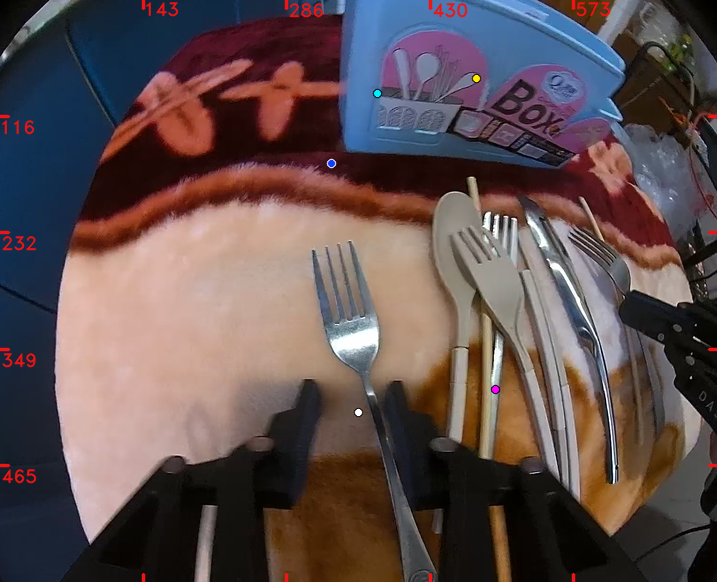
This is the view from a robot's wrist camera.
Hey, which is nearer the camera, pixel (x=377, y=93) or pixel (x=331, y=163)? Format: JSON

{"result": "pixel (x=377, y=93)"}

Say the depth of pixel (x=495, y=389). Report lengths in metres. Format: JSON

{"result_m": 0.121}

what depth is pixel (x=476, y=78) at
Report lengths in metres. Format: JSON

{"result_m": 0.109}

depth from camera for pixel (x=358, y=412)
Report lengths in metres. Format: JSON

{"result_m": 0.117}

